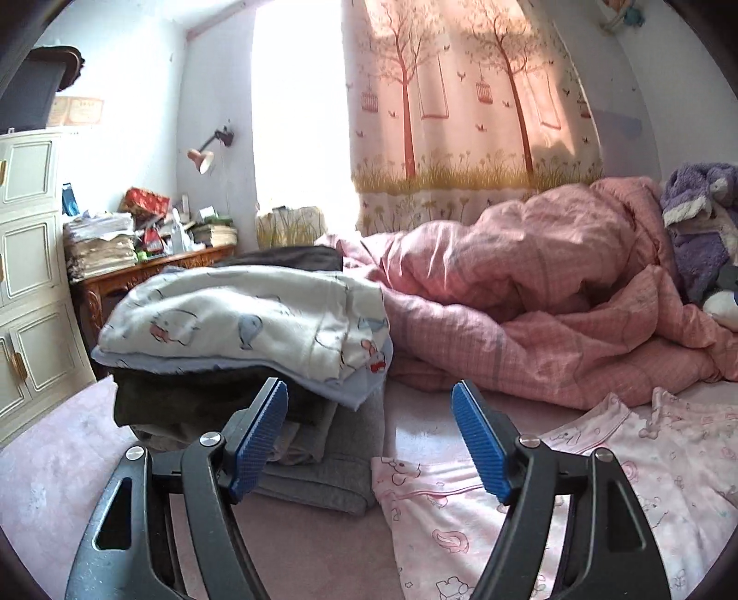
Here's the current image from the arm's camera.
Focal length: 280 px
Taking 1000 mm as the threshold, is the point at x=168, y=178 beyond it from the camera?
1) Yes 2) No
1) Yes
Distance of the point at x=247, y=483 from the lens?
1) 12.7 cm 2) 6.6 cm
2) 6.6 cm
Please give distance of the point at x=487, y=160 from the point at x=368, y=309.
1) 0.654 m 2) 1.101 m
2) 1.101 m
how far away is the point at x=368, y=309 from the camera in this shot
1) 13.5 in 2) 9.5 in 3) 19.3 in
2) 9.5 in
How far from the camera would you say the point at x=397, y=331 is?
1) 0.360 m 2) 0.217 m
1) 0.360 m
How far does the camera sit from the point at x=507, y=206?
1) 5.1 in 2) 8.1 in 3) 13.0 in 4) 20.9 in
4) 20.9 in
